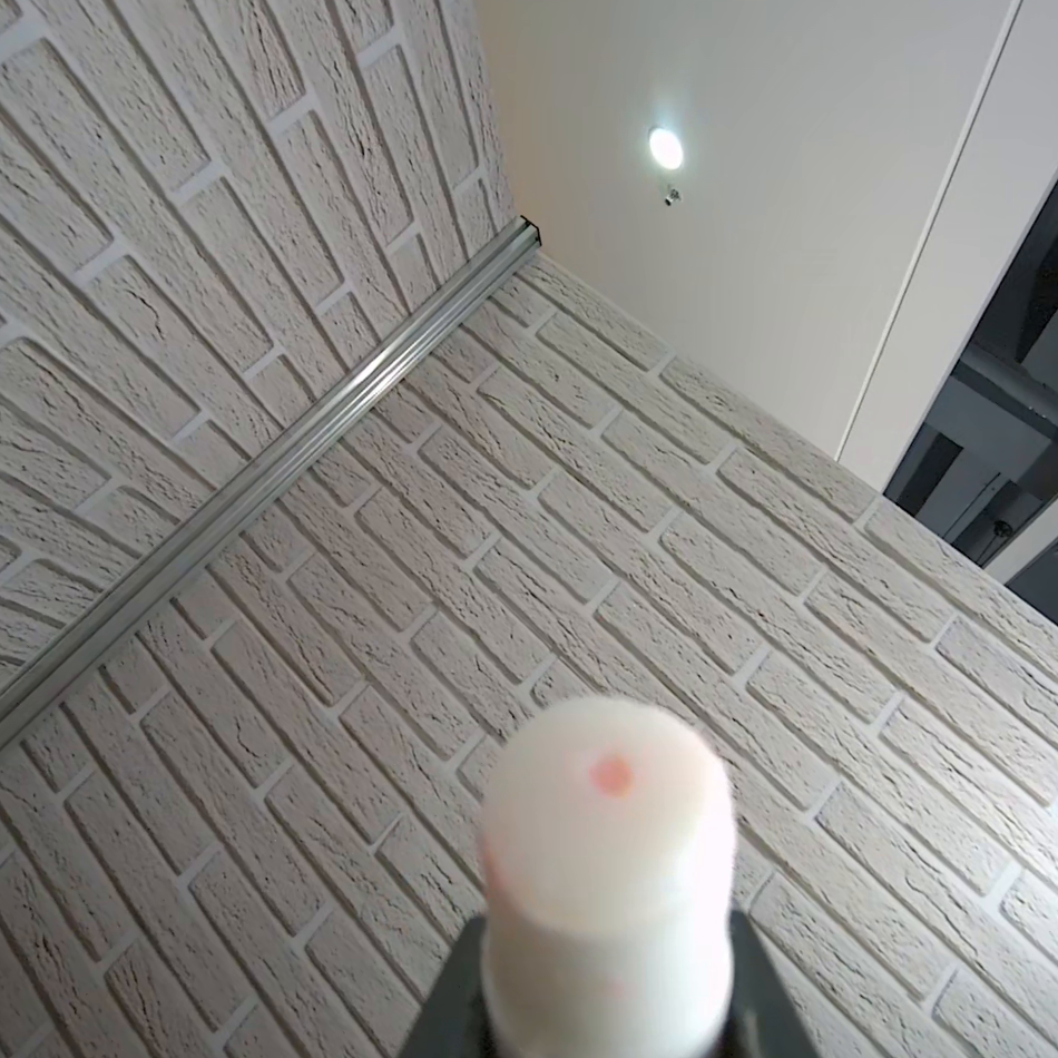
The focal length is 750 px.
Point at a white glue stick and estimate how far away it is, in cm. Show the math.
Pixel: (605, 804)
Edges: (487, 928), (725, 928)
Size in pixels = 725 - 487 = 238 px
True size: about 2.2 cm
Distance = focal length * true size / size in pixels = 750 * 2.2 / 238 = 6.9 cm
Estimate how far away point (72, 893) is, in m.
0.66
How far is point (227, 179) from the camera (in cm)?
59.1
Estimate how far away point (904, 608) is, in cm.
67.9
